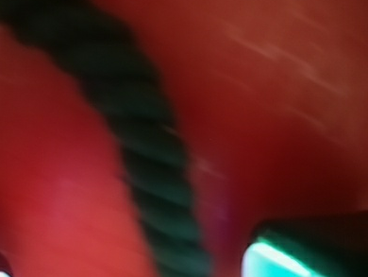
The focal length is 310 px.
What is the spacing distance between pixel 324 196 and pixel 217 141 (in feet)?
0.092

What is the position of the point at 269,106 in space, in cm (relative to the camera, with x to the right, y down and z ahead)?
(1.7, -0.6, 6.6)

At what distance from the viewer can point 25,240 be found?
0.224 feet

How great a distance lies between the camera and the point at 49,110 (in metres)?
0.061

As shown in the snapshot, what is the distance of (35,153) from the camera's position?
2.48 inches

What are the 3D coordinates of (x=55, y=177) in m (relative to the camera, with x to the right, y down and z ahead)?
(-0.028, 0.008, 0.065)

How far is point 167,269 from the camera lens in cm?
7.3

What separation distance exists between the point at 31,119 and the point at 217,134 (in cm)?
3.9

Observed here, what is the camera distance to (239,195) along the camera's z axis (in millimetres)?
71

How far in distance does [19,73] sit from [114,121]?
0.85 inches

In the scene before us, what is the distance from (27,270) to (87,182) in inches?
1.15

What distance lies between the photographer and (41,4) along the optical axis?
0.178 feet

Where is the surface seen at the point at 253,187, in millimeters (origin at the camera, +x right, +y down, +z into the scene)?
(15, 11, 71)

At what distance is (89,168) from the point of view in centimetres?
6.5

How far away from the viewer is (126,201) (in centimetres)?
6.8

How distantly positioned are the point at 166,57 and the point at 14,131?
0.115ft

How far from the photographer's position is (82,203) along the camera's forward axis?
6.7cm
